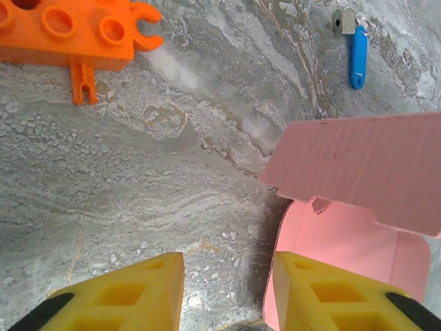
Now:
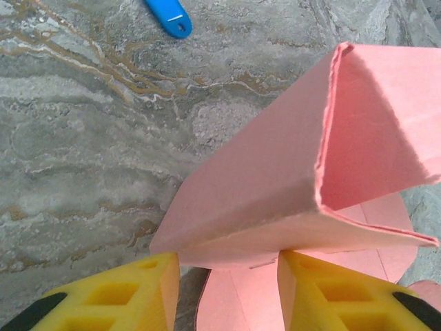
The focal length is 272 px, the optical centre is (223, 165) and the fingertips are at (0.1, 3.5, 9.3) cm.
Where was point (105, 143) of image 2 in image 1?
[291, 119]
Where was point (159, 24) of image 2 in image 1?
[348, 72]
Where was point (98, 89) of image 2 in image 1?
[304, 87]
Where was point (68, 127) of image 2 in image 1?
[282, 97]
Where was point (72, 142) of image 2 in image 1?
[279, 106]
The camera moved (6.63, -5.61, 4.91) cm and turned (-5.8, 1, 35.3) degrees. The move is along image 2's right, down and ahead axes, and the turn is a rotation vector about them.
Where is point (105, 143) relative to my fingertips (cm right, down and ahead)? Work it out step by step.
Match in image 1: (291, 119)
Lens distortion: small
Corrected for the turn = (291, 119) rotated by (5.8, -1, -35.3) degrees = (240, 61)
Parallax in x = 240 - 105 = 135 px
Pixels from centre = 240 - 223 = 17 px
Depth = (focal length * move right - pixels from centre * move ahead) / parallax = (272 * 6.63 - 17 * 4.91) / 135 = (1803.36 - 83.47) / 135 = 1719.89 / 135 = 12.7 cm
Right of the camera = (x - centre x) * depth / focal length = (105 - 223) * 12.7 / 272 = -5.5 cm
Down from the camera = (y - centre y) * depth / focal length = (143 - 165) * 12.7 / 272 = -1.0 cm
Offset = (right, down, depth) - fingertips = (-5.5, -1.0, 12.7) - (0.1, 3.5, 9.3) = (-5.6, -4.5, 3.4) cm
Is that point where the fingertips would close? no
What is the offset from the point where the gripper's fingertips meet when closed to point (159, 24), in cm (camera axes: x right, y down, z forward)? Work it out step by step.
Match in image 1: (348, 72)
Lens distortion: small
Corrected for the turn = (348, 72) rotated by (5.8, -1, -35.3) degrees = (261, -15)
Parallax in x = 261 - 159 = 102 px
Pixels from centre = 261 - 223 = 38 px
Depth = (focal length * move right - pixels from centre * move ahead) / parallax = (272 * 6.63 - 38 * 4.91) / 102 = (1803.36 - 186.58) / 102 = 1616.78 / 102 = 15.9 cm
Right of the camera = (x - centre x) * depth / focal length = (159 - 223) * 15.9 / 272 = -3.7 cm
Down from the camera = (y - centre y) * depth / focal length = (24 - 165) * 15.9 / 272 = -8.2 cm
Offset = (right, down, depth) - fingertips = (-3.7, -8.2, 15.9) - (0.1, 3.5, 9.3) = (-3.8, -11.7, 6.6) cm
Is that point where the fingertips would close? no
